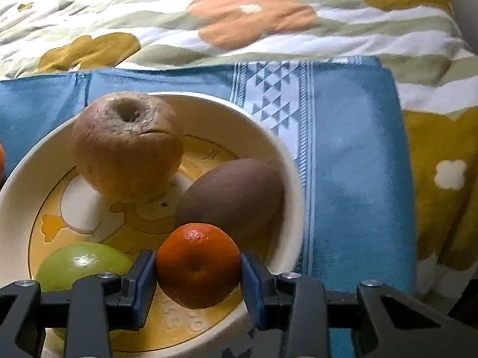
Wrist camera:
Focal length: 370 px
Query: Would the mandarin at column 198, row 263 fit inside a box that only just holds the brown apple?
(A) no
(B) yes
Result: B
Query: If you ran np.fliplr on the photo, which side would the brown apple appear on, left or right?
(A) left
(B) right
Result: B
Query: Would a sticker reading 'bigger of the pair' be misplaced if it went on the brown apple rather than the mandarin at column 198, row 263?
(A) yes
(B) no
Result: B
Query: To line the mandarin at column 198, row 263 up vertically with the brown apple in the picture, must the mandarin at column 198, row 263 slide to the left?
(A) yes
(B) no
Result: A
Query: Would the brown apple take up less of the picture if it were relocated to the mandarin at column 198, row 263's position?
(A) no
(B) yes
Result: A
